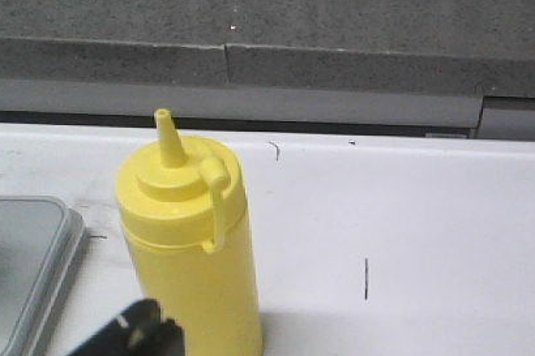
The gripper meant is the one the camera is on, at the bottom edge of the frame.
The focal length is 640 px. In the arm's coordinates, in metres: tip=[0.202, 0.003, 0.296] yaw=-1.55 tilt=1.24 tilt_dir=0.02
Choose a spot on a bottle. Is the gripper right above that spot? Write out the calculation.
Bottle: pixel (183, 206)
Where the gripper would land: below the image
Error right in the image ≈ -0.083 m
Error up in the image ≈ 0.146 m
Image right, in the arm's axes = (cos(yaw), sin(yaw)) = (cos(-1.55), sin(-1.55)) = (0.021, -1.000)
Image up, in the arm's axes = (-sin(yaw), cos(yaw)) = (1.000, 0.021)
Move = error right × image right + error up × image up = -0.083 × (0.021, -1.000) + 0.146 × (1.000, 0.021) = (0.144, 0.086) m
Goal = tip + move = (0.202, 0.003) + (0.144, 0.086) = (0.346, 0.089) m
Distance to move = √(0.144² + 0.086²) = 0.168 m
Lined up (within 0.02 m)? 0.168 ≥ 0.02, so no
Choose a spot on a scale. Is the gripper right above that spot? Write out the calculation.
Scale: pixel (24, 241)
Where the gripper would land: below the image
Error right in the image ≈ -0.227 m
Error up in the image ≈ 0.233 m
Image right, in the arm's axes = (cos(yaw), sin(yaw)) = (cos(-1.55), sin(-1.55)) = (0.021, -1.000)
Image up, in the arm's axes = (-sin(yaw), cos(yaw)) = (1.000, 0.021)
Move = error right × image right + error up × image up = -0.227 × (0.021, -1.000) + 0.233 × (1.000, 0.021) = (0.228, 0.232) m
Goal = tip + move = (0.202, 0.003) + (0.228, 0.232) = (0.430, 0.235) m
Distance to move = √(0.228² + 0.232²) = 0.325 m
Lined up (within 0.02 m)? 0.325 ≥ 0.02, so no
